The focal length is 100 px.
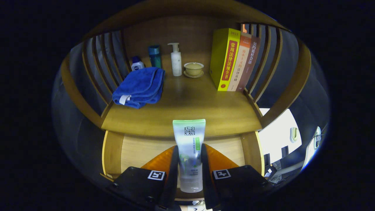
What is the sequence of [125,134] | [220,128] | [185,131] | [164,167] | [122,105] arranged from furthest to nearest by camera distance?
[125,134] → [122,105] → [220,128] → [185,131] → [164,167]

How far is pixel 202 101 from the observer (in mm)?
311

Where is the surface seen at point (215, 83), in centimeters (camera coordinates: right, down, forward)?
(10.3, -11.8, 37.1)

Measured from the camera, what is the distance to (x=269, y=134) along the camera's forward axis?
1.126 feet

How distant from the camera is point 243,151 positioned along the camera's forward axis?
0.976 feet

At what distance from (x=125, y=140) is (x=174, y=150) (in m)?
0.341

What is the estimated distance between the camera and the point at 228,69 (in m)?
0.271

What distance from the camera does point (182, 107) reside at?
29.3cm

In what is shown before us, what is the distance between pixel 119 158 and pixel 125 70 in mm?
463

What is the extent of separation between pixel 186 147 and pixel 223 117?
179 millimetres

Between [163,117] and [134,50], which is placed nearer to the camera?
[163,117]

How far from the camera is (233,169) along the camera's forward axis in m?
0.062

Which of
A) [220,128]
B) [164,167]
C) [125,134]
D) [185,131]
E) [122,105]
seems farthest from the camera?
[125,134]

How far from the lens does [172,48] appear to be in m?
0.340

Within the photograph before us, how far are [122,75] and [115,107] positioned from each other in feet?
0.621

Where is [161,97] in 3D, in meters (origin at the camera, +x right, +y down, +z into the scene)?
(-0.101, -0.048, 0.324)

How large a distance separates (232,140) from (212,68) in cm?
35.6

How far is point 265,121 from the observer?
0.217 meters

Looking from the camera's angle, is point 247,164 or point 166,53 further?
point 166,53

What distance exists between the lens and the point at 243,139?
312 mm

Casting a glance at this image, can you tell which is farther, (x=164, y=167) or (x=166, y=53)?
(x=166, y=53)

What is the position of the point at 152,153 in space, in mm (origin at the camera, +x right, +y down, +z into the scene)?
(-141, 192, 304)

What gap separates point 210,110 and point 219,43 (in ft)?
0.895
